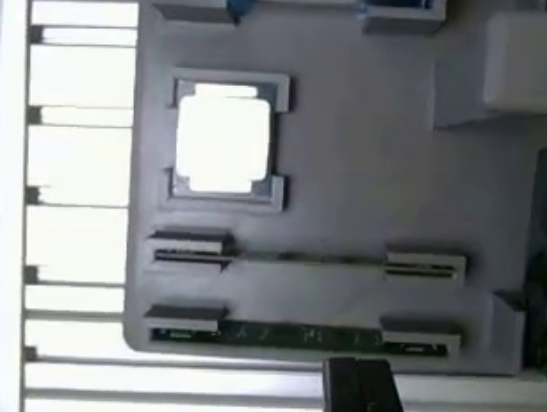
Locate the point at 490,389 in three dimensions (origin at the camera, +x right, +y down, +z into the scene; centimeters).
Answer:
(11.0, 9.2, 35.1)

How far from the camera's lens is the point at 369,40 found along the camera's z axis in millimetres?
330

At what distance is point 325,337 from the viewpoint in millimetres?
333

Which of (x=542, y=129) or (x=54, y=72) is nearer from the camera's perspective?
(x=542, y=129)

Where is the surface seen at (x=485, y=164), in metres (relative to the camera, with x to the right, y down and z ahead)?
(0.101, -0.020, 0.330)

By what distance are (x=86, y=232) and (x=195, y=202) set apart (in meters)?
0.063

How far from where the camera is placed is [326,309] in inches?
13.36

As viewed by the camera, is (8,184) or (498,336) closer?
(498,336)

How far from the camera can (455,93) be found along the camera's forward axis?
27.5cm

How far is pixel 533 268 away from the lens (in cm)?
29.9

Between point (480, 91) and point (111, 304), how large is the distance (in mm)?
225

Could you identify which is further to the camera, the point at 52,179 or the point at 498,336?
the point at 52,179

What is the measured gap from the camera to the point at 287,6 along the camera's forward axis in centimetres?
33.1

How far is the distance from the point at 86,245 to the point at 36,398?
0.084 meters

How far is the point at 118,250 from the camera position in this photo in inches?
13.91

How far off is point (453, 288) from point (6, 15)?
0.257 metres

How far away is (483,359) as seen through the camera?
33.6 centimetres

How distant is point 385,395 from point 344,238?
8.14 inches

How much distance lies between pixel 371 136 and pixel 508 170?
6.7 cm

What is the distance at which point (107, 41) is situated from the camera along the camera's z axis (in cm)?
34.6

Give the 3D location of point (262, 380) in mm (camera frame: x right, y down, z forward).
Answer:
(-5, 88, 357)
